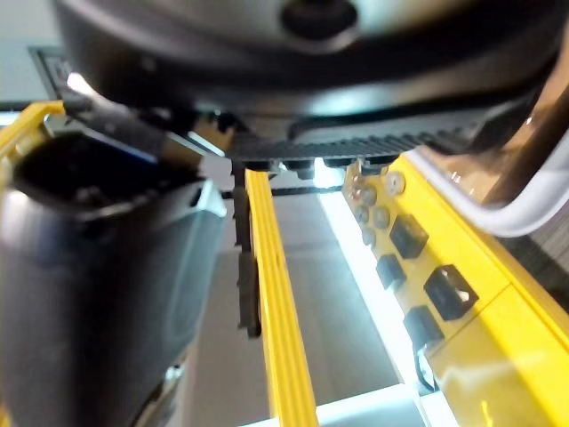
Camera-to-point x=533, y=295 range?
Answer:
I'd estimate 52.7 centimeters.
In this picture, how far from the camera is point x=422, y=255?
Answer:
That's 83.1 centimeters.
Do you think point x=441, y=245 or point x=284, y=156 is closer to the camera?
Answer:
I'd say point x=284, y=156.
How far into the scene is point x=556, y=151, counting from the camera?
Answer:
The depth is 20.2 centimeters.
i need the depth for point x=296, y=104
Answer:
About 5.2 centimeters from the camera.
